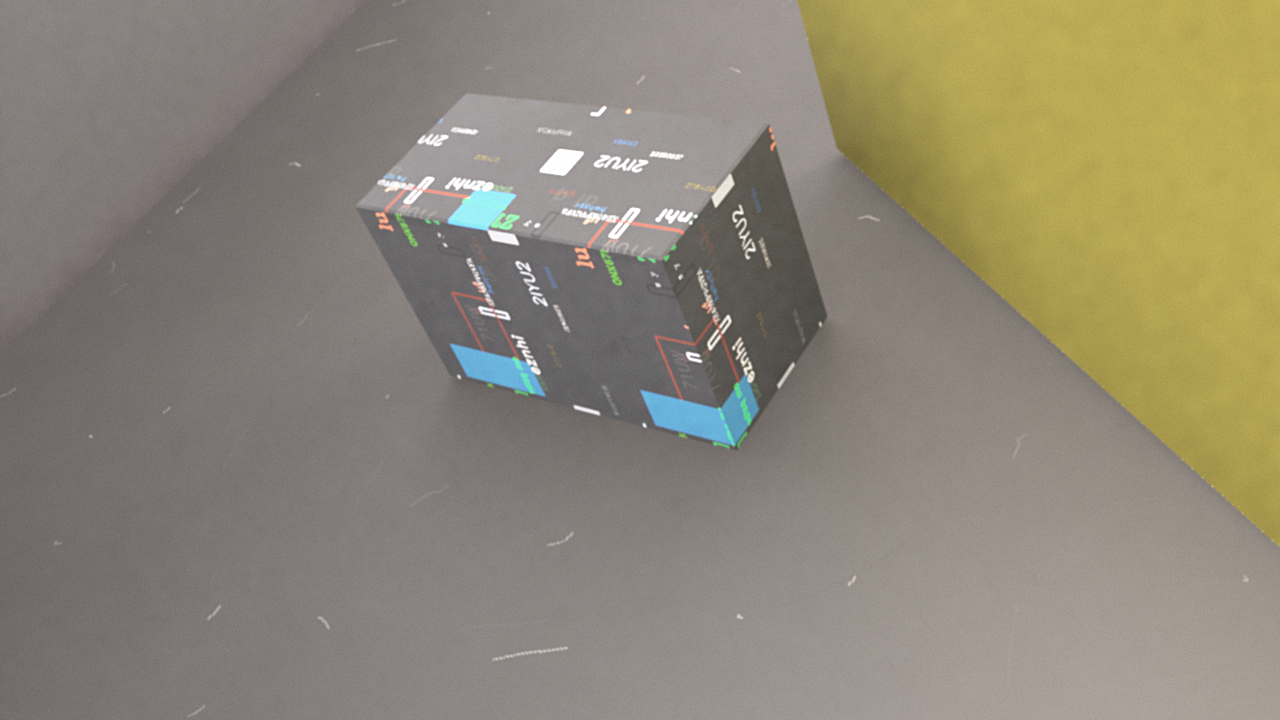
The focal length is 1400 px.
- camera depth of the box near x=604, y=260: 0.393 meters
- camera depth of the point at x=347, y=211: 0.602 meters
- camera depth of the point at x=731, y=369: 0.417 meters
